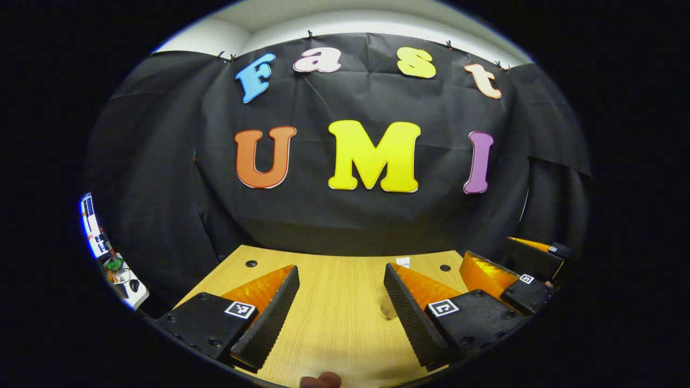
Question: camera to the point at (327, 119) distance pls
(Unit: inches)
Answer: around 25.5 in

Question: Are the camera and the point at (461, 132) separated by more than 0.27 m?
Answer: yes

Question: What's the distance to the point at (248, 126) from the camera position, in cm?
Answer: around 64.6 cm

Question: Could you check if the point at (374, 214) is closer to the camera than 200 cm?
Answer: yes

